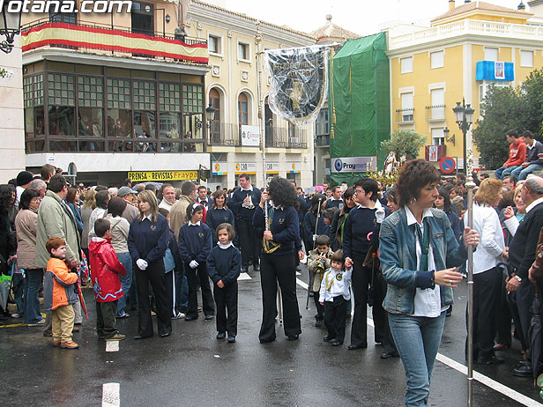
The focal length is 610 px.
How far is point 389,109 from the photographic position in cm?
4674

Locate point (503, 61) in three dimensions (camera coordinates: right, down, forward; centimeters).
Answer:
(1654, -1014, 4315)

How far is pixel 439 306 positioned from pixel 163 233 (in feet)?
14.4

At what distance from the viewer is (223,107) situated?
37.1 meters

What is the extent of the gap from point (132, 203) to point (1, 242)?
242 centimetres

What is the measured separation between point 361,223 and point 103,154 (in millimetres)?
21962

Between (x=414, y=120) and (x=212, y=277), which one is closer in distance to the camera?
(x=212, y=277)

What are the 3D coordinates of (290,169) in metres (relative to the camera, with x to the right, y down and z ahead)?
(1.29, -2.32, 41.34)

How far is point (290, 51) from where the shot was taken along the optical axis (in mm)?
11771

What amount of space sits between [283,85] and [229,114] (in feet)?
84.0

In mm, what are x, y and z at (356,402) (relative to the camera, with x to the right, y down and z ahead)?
(764, 1786, 5450)

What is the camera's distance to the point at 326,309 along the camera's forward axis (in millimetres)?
7545

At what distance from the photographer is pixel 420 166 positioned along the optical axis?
14.2 ft

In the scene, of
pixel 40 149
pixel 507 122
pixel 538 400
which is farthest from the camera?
pixel 507 122

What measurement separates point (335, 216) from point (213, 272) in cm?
183

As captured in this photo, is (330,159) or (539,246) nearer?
(539,246)

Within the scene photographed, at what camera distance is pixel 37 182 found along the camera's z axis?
28.6 feet

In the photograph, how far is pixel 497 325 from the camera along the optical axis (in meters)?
6.80

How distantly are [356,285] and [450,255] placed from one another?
2696mm

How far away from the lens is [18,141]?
47.1 ft

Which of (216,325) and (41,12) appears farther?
(41,12)

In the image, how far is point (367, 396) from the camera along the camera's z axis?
18.3ft

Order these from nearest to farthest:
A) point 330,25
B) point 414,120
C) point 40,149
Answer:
1. point 40,149
2. point 414,120
3. point 330,25
